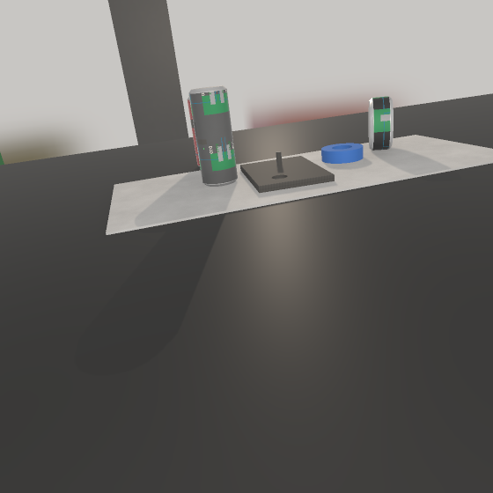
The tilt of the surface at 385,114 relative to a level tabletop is 64 deg.
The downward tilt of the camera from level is 23 deg.
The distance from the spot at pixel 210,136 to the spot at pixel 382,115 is 281mm.
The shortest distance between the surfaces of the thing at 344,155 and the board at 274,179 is 27mm.
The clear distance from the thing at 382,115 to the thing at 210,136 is 228mm.
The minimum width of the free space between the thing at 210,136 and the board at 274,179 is 14mm.
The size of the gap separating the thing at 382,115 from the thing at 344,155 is 18mm.
